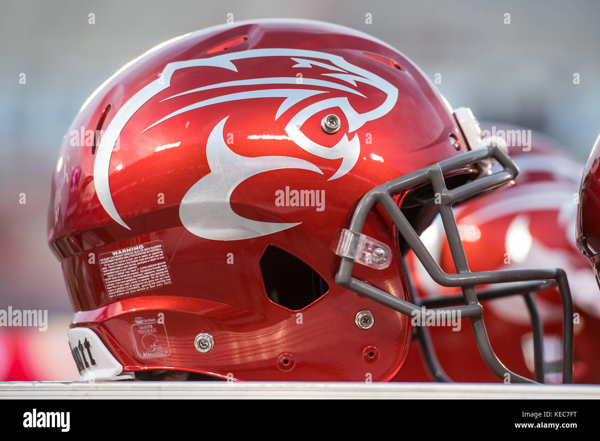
For this image, determine the depth of the warning label sticker @ <135, 269>.
Options: 1.027 meters | 0.366 meters | 0.613 meters | 0.219 meters
-> 0.613 meters
Before I do anything, I need to know how wide the red football helmet @ <264, 206> is.
Options: 0.248 meters | 0.164 meters
-> 0.248 meters
Between the red football helmet @ <264, 206> and the warning label sticker @ <135, 269>, how far is it?
Options: 0.057 meters | 0.101 meters
-> 0.101 meters
From this vantage point, how far off is the red football helmet @ <264, 206>?
Options: 0.198 meters | 0.601 meters | 0.345 meters | 1.046 meters
-> 0.601 meters
